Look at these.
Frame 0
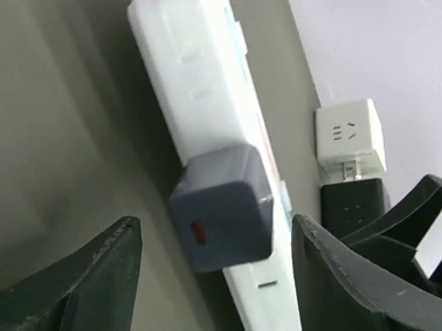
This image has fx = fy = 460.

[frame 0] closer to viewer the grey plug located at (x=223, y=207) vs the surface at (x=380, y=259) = the grey plug located at (x=223, y=207)
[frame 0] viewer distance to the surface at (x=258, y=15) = 36.3cm
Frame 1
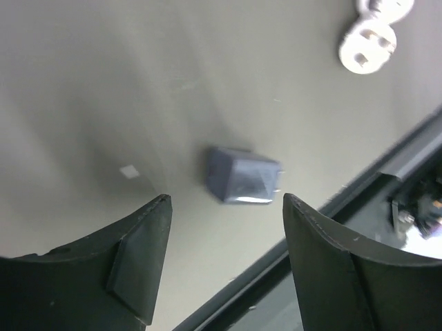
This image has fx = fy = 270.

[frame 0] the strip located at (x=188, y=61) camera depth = 15.5cm
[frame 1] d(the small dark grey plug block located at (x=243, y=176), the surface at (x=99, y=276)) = 9.5cm
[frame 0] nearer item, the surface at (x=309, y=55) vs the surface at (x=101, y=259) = the surface at (x=101, y=259)
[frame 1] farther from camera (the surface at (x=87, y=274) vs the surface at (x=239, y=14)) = the surface at (x=239, y=14)
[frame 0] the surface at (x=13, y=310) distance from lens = 7.3cm
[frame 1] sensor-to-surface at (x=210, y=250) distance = 18.6cm
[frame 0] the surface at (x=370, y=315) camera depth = 7.3cm
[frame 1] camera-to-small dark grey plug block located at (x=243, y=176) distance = 15.0cm
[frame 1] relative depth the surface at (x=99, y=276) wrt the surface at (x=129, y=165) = -7.4cm
